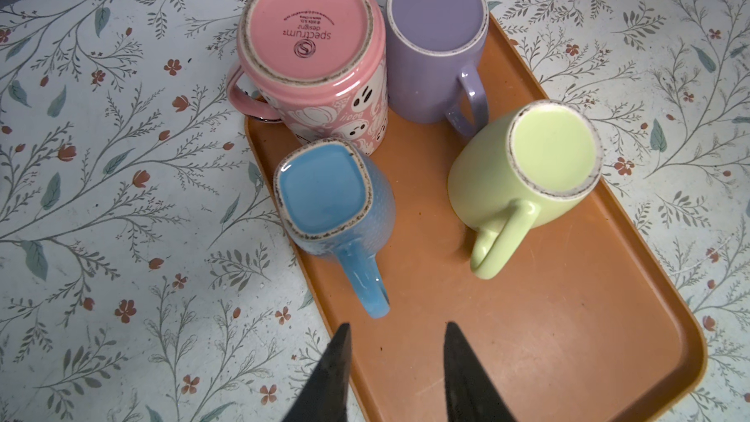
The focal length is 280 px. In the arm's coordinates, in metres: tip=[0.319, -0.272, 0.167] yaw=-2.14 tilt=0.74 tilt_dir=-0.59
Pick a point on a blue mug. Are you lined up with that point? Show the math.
Blue mug: at (326, 193)
Where the gripper would land if lowered straight down: (391, 294)
Gap right in the image ≈ -0.036 m
Gap up in the image ≈ 0.059 m
Image right, in the arm's axes = (cos(yaw), sin(yaw)) = (cos(-2.14), sin(-2.14)) = (-0.539, -0.842)
Image up, in the arm's axes = (-sin(yaw), cos(yaw)) = (0.842, -0.539)
Move = gap right × image right + gap up × image up = -0.036 × (-0.539, -0.842) + 0.059 × (0.842, -0.539) = (0.069, -0.001) m
New position = tip + move = (0.319, -0.272) + (0.069, -0.001) = (0.388, -0.273) m
Distance to move = √(0.069² + (-0.001)²) = 0.069 m
Lined up (within 0.02 m)? 0.069 ≥ 0.02, so no
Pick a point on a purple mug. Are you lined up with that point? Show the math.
Purple mug: at (432, 16)
Where the gripper would land if lowered straight down: (391, 294)
Gap right in the image ≈ 0.030 m
Gap up in the image ≈ 0.183 m
Image right, in the arm's axes = (cos(yaw), sin(yaw)) = (cos(-2.14), sin(-2.14)) = (-0.539, -0.842)
Image up, in the arm's axes = (-sin(yaw), cos(yaw)) = (0.842, -0.539)
Move = gap right × image right + gap up × image up = 0.030 × (-0.539, -0.842) + 0.183 × (0.842, -0.539) = (0.138, -0.124) m
New position = tip + move = (0.319, -0.272) + (0.138, -0.124) = (0.457, -0.396) m
Distance to move = √(0.138² + (-0.124)²) = 0.186 m
Lined up (within 0.02 m)? 0.186 ≥ 0.02, so no
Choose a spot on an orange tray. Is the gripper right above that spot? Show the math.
Orange tray: at (536, 340)
Where the gripper would land if lowered straight down: (391, 294)
Gap right in the image ≈ 0.121 m
Gap up in the image ≈ -0.035 m
Image right, in the arm's axes = (cos(yaw), sin(yaw)) = (cos(-2.14), sin(-2.14)) = (-0.539, -0.842)
Image up, in the arm's axes = (-sin(yaw), cos(yaw)) = (0.842, -0.539)
Move = gap right × image right + gap up × image up = 0.121 × (-0.539, -0.842) + (-0.035) × (0.842, -0.539) = (-0.095, -0.083) m
New position = tip + move = (0.319, -0.272) + (-0.095, -0.083) = (0.224, -0.355) m
Distance to move = √((-0.095)² + (-0.083)²) = 0.126 m
Lined up (within 0.02 m)? 0.126 ≥ 0.02, so no
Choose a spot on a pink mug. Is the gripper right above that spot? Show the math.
Pink mug: at (308, 28)
Where the gripper would land if lowered straight down: (391, 294)
Gap right in the image ≈ -0.049 m
Gap up in the image ≈ 0.148 m
Image right, in the arm's axes = (cos(yaw), sin(yaw)) = (cos(-2.14), sin(-2.14)) = (-0.539, -0.842)
Image up, in the arm's axes = (-sin(yaw), cos(yaw)) = (0.842, -0.539)
Move = gap right × image right + gap up × image up = -0.049 × (-0.539, -0.842) + 0.148 × (0.842, -0.539) = (0.151, -0.039) m
New position = tip + move = (0.319, -0.272) + (0.151, -0.039) = (0.470, -0.311) m
Distance to move = √(0.151² + (-0.039)²) = 0.156 m
Lined up (within 0.02 m)? 0.156 ≥ 0.02, so no
